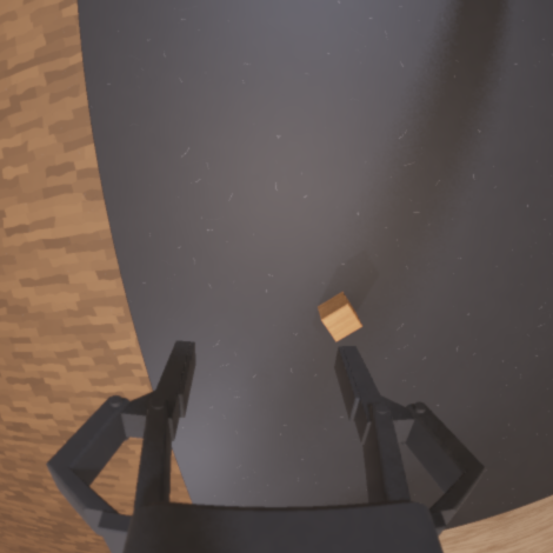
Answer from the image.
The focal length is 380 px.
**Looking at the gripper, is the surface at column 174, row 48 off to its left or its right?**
Left, as far as I can tell.

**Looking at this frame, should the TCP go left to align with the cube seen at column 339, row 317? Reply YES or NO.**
NO

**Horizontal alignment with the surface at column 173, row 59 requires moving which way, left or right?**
Hmm, left.

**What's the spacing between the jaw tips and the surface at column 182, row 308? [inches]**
That's about 9.8 in.

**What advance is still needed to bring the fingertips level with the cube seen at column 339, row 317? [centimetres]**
Around 18.2 cm to go.

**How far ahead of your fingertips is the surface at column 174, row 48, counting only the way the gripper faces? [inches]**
Still 8.8 in.

